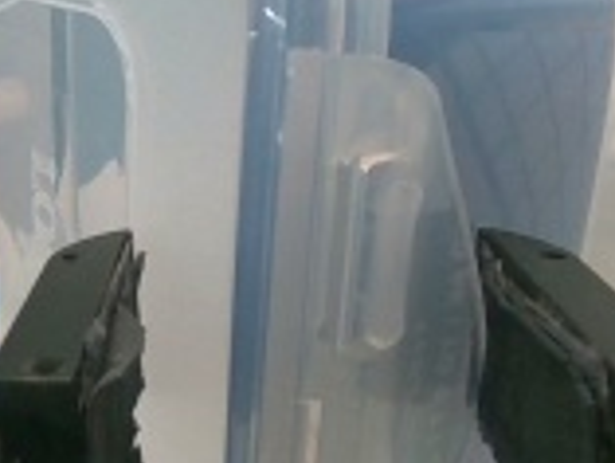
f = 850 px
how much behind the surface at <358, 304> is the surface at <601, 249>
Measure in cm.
That's about 28.9 centimetres.
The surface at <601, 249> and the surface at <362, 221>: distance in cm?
Straight line: 31.5 centimetres.
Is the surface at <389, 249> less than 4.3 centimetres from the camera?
No.
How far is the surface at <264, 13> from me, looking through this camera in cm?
I'd estimate 7.8 centimetres.
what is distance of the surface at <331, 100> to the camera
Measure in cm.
Approximately 8.0 centimetres.
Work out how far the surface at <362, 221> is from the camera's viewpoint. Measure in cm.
Looks like 8.6 centimetres.
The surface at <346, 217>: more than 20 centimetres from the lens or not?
No.
